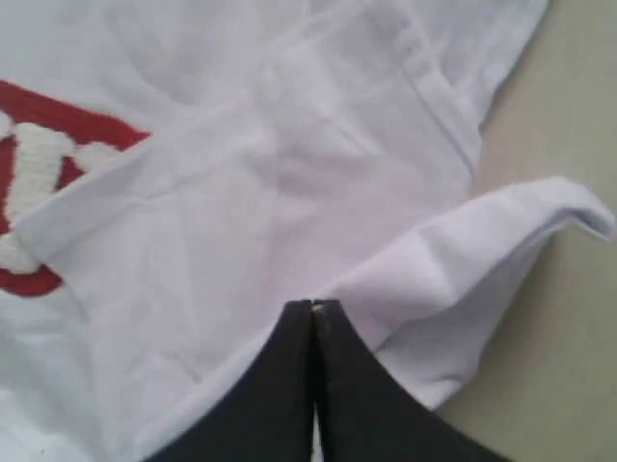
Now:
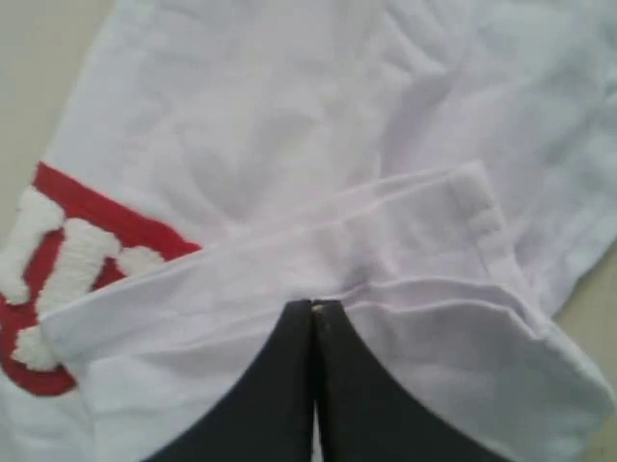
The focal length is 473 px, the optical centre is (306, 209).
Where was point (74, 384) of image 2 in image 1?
[59, 281]
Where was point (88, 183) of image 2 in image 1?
[28, 86]
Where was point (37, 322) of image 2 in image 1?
[11, 229]
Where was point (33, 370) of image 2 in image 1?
[17, 273]
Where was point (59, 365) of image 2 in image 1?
[41, 265]
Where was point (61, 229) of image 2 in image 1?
[12, 135]
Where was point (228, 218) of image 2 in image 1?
[175, 99]
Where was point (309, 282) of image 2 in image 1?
[259, 142]
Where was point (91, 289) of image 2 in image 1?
[55, 189]
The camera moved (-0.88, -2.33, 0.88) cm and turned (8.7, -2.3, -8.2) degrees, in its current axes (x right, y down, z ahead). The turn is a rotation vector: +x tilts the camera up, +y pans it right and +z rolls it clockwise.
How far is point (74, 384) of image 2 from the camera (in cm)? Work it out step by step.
In image 1: (59, 281)
Lens distortion: small
With the camera's turn undone = (59, 281) rotated by (-8.7, 2.3, 8.2) degrees = (63, 319)
Shift in y = 319 - 384 = -65 px
Pixels from centre = 319 - 209 = 110 px
Depth = (focal length × move down - pixels from centre × move ahead) / shift = (473 × (-2.33) - 110 × 0.88) / (-65) = (-1102.09 - 96.8) / (-65) = -1198.89 / (-65) = 18.4 cm
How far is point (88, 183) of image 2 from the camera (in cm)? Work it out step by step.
In image 1: (28, 86)
Lens distortion: small
With the camera's turn undone = (28, 86) rotated by (-8.7, 2.3, 8.2) degrees = (76, 127)
Shift in y = 127 - 183 = -56 px
Pixels from centre = 127 - 209 = -82 px
Depth = (focal length × move down - pixels from centre × move ahead) / shift = (473 × (-2.33) - (-82) × 0.88) / (-56) = (-1102.09 - (-72.16)) / (-56) = -1029.93 / (-56) = 18.4 cm
